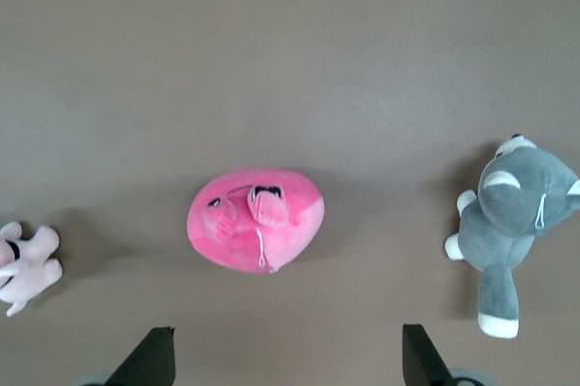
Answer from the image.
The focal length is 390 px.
For alignment with the pink toy at 254,217, the direction of travel is left.
Measured from the camera, the pink toy at 254,217 is 45cm away.
